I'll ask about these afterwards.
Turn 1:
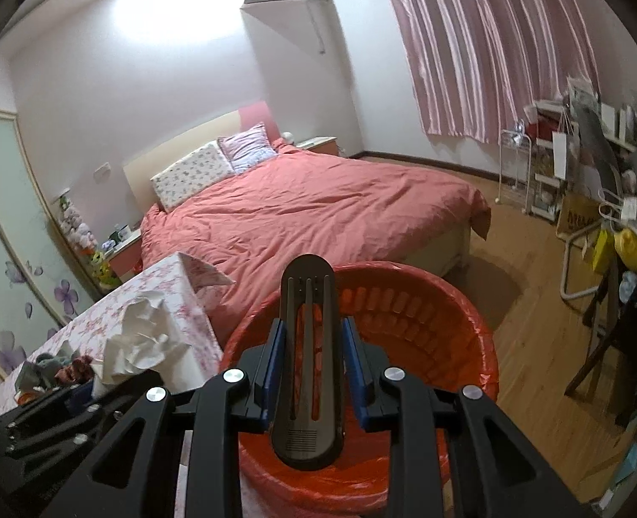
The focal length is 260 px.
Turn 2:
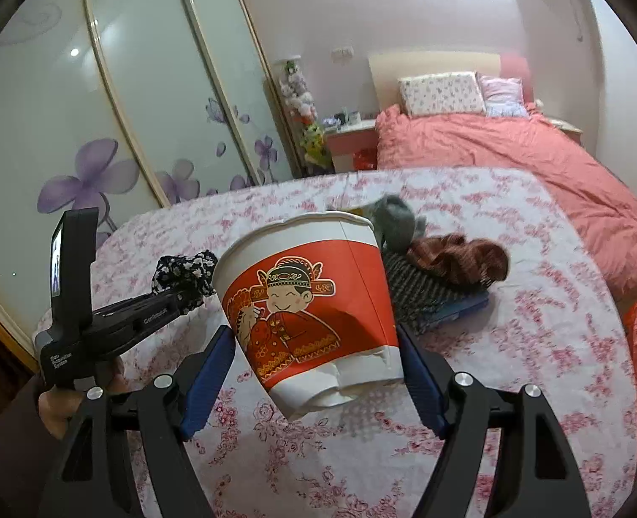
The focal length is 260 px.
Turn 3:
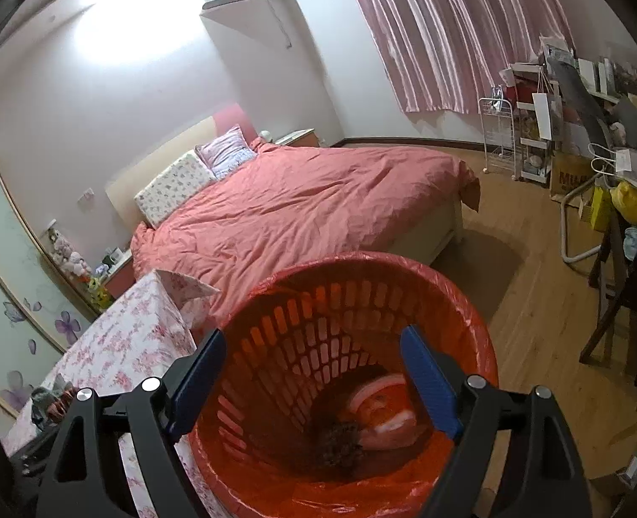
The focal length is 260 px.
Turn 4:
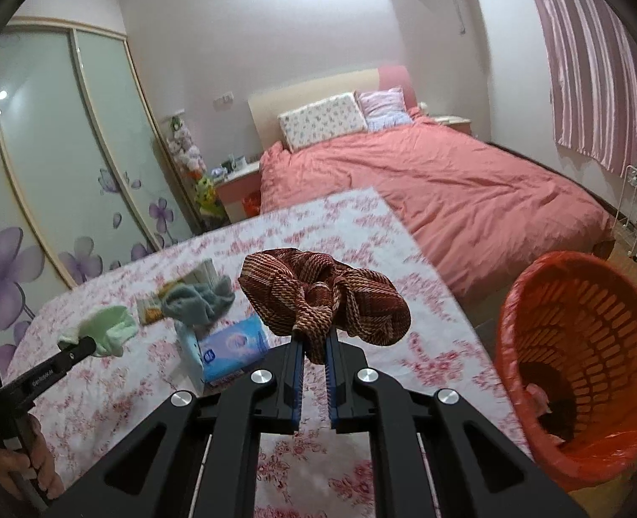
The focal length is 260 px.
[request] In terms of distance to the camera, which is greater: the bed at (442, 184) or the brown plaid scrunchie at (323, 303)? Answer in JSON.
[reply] {"value": "bed"}
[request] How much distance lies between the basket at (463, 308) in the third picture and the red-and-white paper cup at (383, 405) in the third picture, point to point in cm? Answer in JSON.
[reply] {"value_cm": 23.2}
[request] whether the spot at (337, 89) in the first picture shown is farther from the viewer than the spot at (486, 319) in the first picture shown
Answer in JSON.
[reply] {"value": true}
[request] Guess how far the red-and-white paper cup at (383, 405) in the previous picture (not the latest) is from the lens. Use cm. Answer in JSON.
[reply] {"value_cm": 32.8}
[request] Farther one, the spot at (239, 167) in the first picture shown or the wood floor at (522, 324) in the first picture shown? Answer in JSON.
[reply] {"value": "spot at (239, 167) in the first picture shown"}
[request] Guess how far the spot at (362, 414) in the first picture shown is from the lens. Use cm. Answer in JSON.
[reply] {"value_cm": 6.4}
